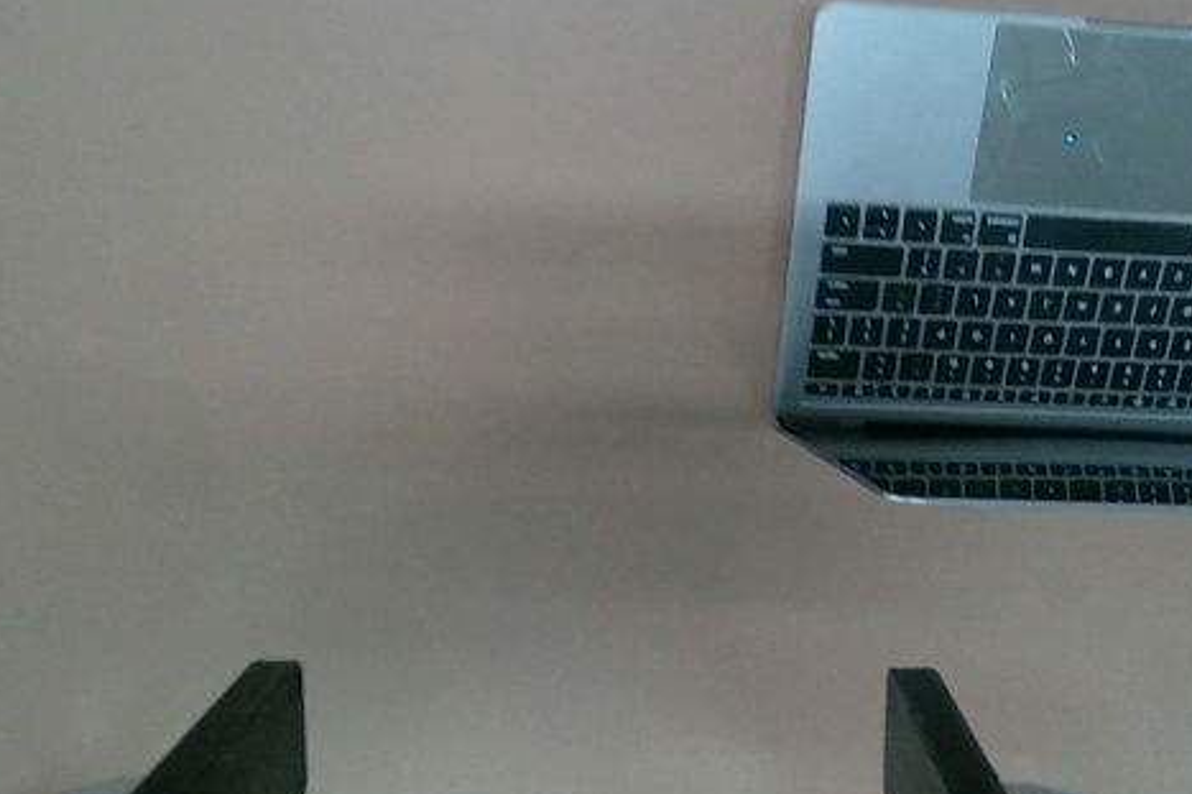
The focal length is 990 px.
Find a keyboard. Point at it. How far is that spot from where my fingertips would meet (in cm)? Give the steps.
Where the fingertips would meet: pixel (599, 686), depth ≈ 16.4 cm
Keyboard: pixel (945, 307), depth ≈ 49.4 cm
Forward = object depth - fingertip depth = 49.4 - 16.4 = 33.0 cm
Right of the fingertips ≈ 15.2 cm
Down from the fingertips ≈ -6.5 cm
Distance = √(forward² + right² + down²) = √(33.0² + 15.2² + (-6.5)²) = 36.9 cm
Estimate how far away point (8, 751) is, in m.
0.55
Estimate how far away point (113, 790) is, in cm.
55.6
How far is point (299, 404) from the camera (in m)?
0.49
